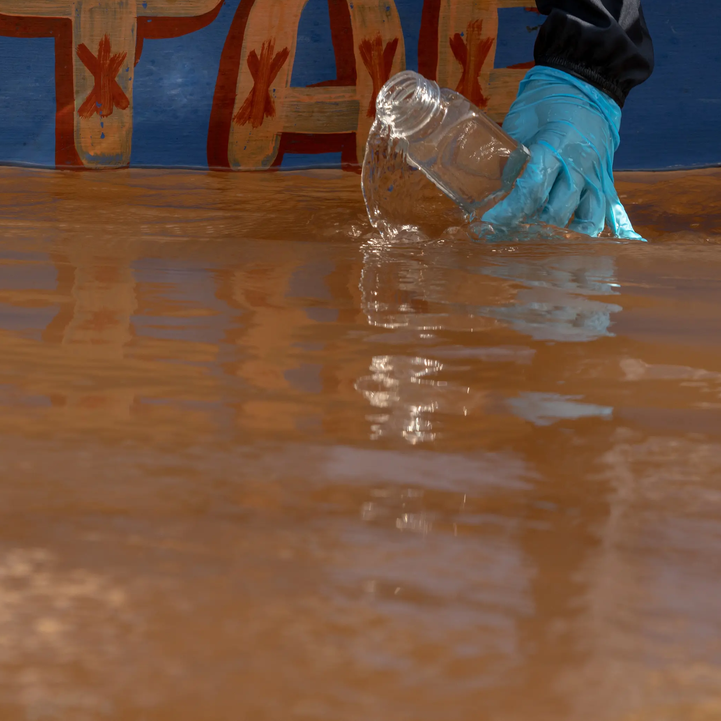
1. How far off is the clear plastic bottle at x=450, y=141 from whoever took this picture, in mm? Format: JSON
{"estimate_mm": 1630}
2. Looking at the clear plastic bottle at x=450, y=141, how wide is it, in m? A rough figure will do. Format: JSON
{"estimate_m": 0.08}
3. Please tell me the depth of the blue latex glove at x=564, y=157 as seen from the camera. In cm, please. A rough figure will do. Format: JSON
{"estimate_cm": 152}
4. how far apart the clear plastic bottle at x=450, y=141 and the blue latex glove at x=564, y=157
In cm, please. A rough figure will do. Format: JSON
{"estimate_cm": 15}
